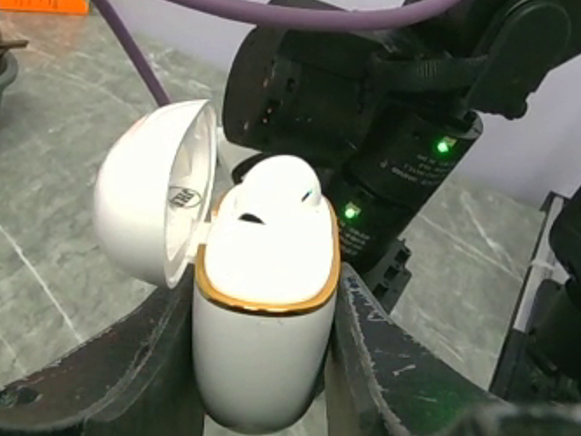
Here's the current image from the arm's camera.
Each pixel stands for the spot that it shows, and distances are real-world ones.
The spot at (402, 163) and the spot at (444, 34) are 68 mm apart.
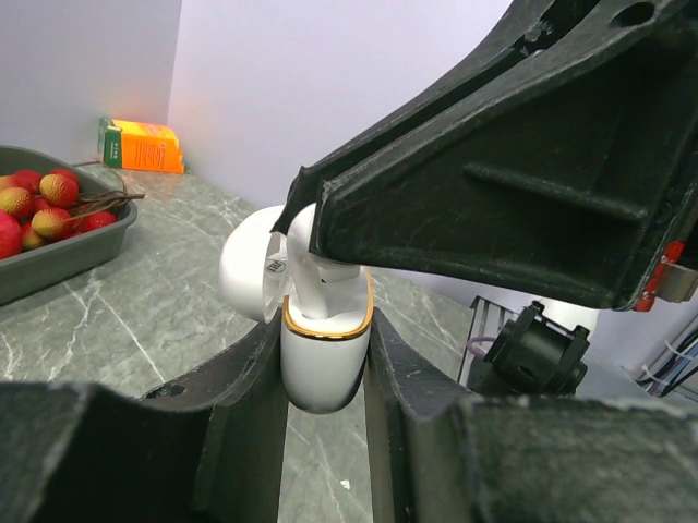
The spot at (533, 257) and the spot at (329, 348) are 55 mm apart.
